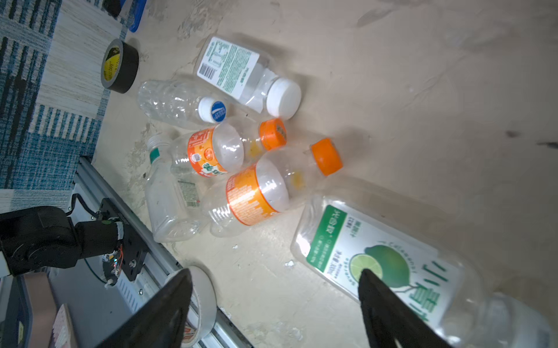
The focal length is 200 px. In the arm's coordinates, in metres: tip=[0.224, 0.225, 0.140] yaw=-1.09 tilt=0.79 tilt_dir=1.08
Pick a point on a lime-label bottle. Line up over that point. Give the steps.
Lime-label bottle: at (377, 258)
Spot straight below the gripper: (322, 249)
Offset right in the picture ≈ 0.041 m
Offset up in the picture ≈ -0.002 m
Picture right, in the arm's axes = (cos(yaw), sin(yaw)) = (cos(-1.09), sin(-1.09)) = (0.462, -0.887)
Picture up, in the arm's axes = (-sin(yaw), cos(yaw)) = (0.887, 0.462)
Move = offset right × picture right + offset up × picture up = 0.041 × (0.462, -0.887) + (-0.002) × (0.887, 0.462) = (0.017, -0.037) m
Goal = tip + move = (0.224, 0.225) + (0.017, -0.037) = (0.241, 0.188) m
Length of the move = √(0.017² + (-0.037)²) = 0.041 m
Lined up before moving (within 0.02 m)? 0.041 ≥ 0.02, so no
